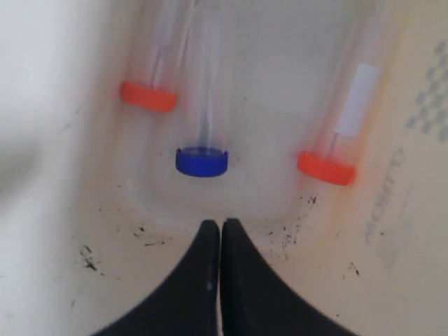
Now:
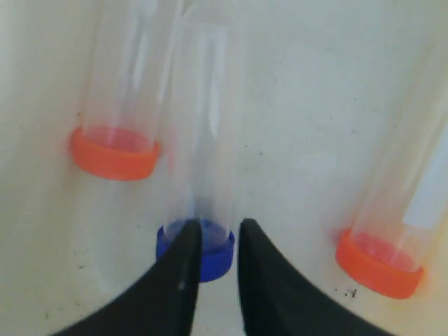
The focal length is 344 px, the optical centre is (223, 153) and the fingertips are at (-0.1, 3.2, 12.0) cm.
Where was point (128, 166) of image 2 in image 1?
[159, 100]
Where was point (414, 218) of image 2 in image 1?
[345, 130]
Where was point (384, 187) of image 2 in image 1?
[327, 114]
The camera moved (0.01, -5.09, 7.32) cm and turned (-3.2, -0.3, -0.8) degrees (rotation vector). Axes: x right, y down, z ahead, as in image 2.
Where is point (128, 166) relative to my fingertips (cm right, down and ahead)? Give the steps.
Same point in image 1: (159, 100)
Lens distortion: small
Corrected for the turn = (159, 100) rotated by (3.2, 0.3, 0.8) degrees = (161, 79)
Shift in y = 79 - 166 = -87 px
Pixels from centre = 79 - 153 = -74 px
Depth = (focal length × move down - pixels from centre × move ahead) / shift = (344 × (-5.09) - (-74) × 7.32) / (-87) = (-1750.96 - (-541.68)) / (-87) = -1209.28 / (-87) = 13.9 cm
Right of the camera = (x - centre x) × depth / focal length = (128 - 223) × 13.9 / 344 = -3.8 cm
Down from the camera = (y - centre y) × depth / focal length = (166 - 153) × 13.9 / 344 = 0.5 cm
Offset = (right, down, depth) - fingertips = (-3.8, 0.5, 13.9) - (-0.1, 3.2, 12.0) = (-3.7, -2.7, 1.9) cm
If I closed now, would that point be between the fingertips? no
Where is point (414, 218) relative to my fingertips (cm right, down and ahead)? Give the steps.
Same point in image 1: (345, 130)
Lens distortion: small
Corrected for the turn = (345, 130) rotated by (3.2, 0.3, 0.8) degrees = (348, 112)
Shift in y = 112 - 218 = -106 px
Pixels from centre = 112 - 153 = -41 px
Depth = (focal length × move down - pixels from centre × move ahead) / shift = (344 × (-5.09) - (-41) × 7.32) / (-106) = (-1750.96 - (-300.12)) / (-106) = -1450.84 / (-106) = 13.7 cm
Right of the camera = (x - centre x) × depth / focal length = (414 - 223) × 13.7 / 344 = 7.6 cm
Down from the camera = (y - centre y) × depth / focal length = (218 - 153) × 13.7 / 344 = 2.6 cm
Offset = (right, down, depth) - fingertips = (7.6, 2.6, 13.7) - (-0.1, 3.2, 12.0) = (7.7, -0.6, 1.7) cm
If I closed now, would that point be between the fingertips? no
